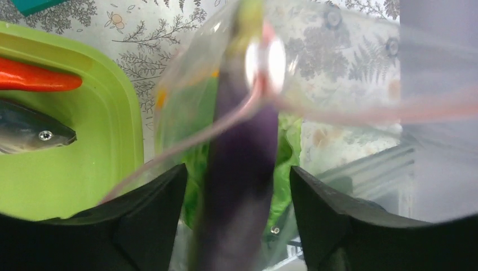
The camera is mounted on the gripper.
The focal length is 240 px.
To make space for a caption beside the orange carrot at x=34, y=79, away from the purple eggplant at x=248, y=135, should the image be padded on the right or left edge? Answer: left
Adding atmospheric haze in post, where far objects fade toward gray, which of the purple eggplant at x=248, y=135 or the grey fish at x=28, y=131 would fade more toward gray? Answer: the grey fish
If y counts upward from the bottom of the image, does max(y of the grey fish at x=28, y=131, y of the orange carrot at x=34, y=79) equal the y of the grey fish at x=28, y=131? Answer: no
If you had to nudge the grey fish at x=28, y=131 into the gripper's reach, which direction, left or right, in the camera frame would you nudge it? Answer: right
Suppose you trimmed away the right half of the picture. Would most of the orange carrot at x=34, y=79 remain? Answer: yes
Is it true that the grey fish at x=28, y=131 is anywhere but the left half of the image? Answer: no
